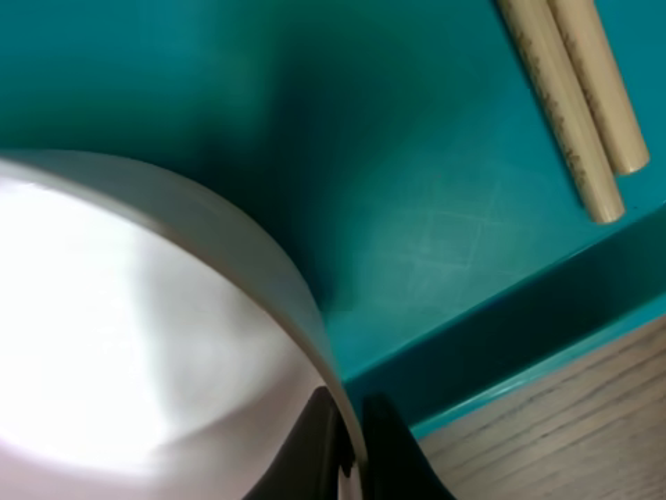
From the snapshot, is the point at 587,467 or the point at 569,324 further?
the point at 587,467

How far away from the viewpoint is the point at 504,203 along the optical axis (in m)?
0.10

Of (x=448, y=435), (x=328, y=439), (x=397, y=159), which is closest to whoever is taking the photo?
(x=328, y=439)

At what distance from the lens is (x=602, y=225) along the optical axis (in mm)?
103

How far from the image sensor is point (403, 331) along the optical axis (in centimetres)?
11.6

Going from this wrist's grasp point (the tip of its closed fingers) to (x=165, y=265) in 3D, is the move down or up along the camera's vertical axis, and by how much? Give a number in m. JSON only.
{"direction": "up", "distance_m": 0.030}

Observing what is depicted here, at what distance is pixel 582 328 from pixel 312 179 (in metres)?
0.07

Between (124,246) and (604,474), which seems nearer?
(124,246)

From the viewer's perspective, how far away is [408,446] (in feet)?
0.22

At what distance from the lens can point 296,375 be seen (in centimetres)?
11.3

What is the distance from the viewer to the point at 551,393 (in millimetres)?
130

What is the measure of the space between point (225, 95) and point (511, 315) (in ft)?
0.27

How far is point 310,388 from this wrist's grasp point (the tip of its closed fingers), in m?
0.02

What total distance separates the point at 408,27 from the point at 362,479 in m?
0.08

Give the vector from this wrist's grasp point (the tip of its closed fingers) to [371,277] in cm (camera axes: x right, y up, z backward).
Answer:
(0.6, 2.8, -1.4)

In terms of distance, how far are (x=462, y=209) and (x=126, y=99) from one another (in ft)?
0.24

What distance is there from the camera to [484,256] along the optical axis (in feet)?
0.35

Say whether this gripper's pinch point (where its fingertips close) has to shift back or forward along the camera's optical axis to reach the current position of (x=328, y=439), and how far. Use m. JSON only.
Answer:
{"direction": "back", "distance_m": 0.024}

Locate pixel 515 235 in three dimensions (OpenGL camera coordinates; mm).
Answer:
(43, 3, -104)

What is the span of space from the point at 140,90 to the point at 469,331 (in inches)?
3.61

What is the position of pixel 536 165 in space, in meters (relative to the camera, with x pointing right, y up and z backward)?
(0.045, 0.018, -0.097)

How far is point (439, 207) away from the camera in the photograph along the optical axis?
0.332ft

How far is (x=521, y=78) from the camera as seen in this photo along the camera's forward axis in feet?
0.29

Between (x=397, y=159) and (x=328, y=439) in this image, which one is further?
(x=397, y=159)

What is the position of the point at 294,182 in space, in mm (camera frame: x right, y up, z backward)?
(-8, 15, -99)

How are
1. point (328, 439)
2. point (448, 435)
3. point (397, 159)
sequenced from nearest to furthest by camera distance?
point (328, 439)
point (397, 159)
point (448, 435)

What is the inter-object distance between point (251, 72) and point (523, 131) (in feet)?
0.19
